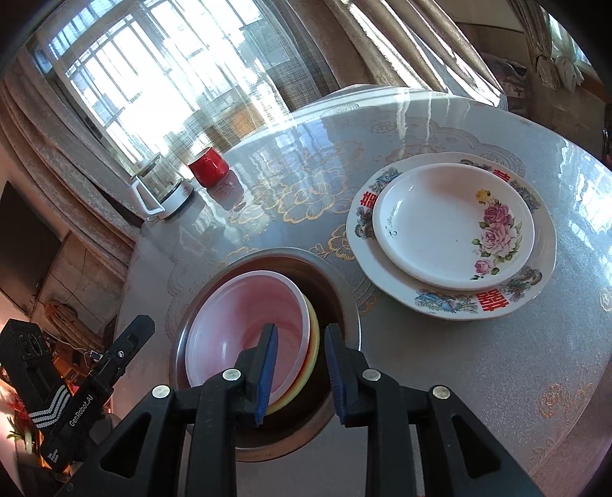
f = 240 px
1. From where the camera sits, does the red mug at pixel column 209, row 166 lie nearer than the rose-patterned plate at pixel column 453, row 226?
no
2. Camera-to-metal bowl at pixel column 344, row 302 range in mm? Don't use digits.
one hundred forty-nine millimetres
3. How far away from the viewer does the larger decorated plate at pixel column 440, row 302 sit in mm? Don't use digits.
one hundred thirty-five millimetres
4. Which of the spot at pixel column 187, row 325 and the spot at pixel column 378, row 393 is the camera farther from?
the spot at pixel column 187, row 325
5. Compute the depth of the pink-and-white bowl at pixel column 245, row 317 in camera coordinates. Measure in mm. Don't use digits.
one hundred ninety-three millimetres
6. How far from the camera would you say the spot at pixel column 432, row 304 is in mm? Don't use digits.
one hundred thirty-five millimetres
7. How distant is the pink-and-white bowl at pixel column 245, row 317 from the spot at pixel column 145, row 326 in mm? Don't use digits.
eighty-six millimetres
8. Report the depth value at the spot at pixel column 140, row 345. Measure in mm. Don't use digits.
one hundred forty-four millimetres
